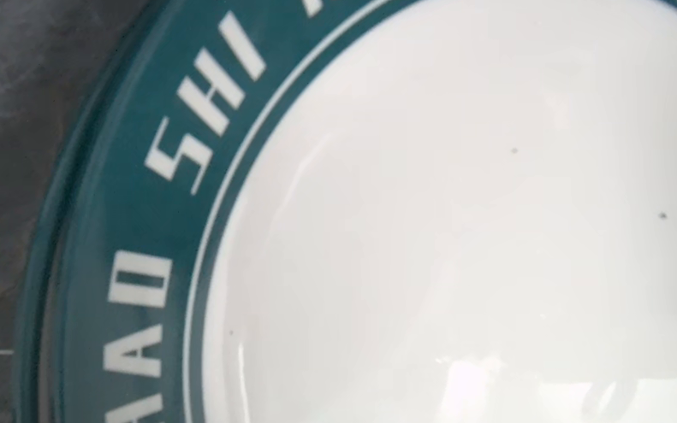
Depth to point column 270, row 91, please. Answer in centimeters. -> 10.8 centimeters.
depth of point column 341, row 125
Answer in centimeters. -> 11.7 centimeters, roughly.
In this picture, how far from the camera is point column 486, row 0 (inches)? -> Point column 486, row 0 sits about 4.9 inches away.
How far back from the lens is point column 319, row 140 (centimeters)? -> I'd estimate 11.5 centimeters.
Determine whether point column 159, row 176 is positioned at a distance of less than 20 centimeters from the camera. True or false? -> true
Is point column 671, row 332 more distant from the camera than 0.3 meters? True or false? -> false
